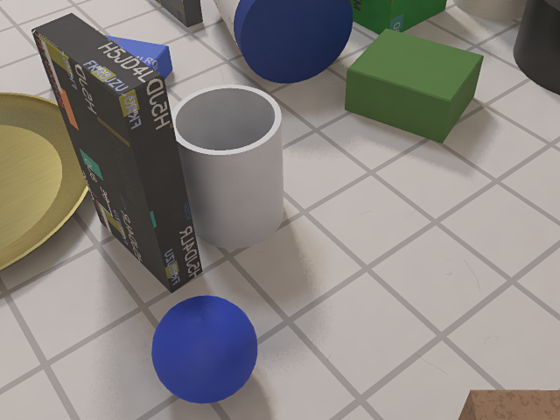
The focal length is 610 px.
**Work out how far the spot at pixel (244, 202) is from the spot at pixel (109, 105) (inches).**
3.2 inches

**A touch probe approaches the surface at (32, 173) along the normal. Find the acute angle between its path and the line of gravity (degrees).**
0°

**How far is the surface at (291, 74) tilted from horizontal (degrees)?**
90°

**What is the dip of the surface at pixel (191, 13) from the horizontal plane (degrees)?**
90°

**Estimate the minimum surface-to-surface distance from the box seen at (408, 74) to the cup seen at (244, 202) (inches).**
3.0 inches

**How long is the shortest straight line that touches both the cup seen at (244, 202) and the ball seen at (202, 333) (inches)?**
1.8 inches

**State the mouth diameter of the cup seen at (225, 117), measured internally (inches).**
1.7 inches

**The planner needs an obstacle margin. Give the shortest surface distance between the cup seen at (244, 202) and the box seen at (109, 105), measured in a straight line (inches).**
0.5 inches

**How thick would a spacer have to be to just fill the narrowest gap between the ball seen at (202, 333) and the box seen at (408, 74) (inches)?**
6.2 inches

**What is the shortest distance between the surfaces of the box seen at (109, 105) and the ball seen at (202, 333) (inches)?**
1.0 inches

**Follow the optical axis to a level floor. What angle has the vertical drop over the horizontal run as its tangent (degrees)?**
47°

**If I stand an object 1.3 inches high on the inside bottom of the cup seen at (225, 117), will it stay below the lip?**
yes

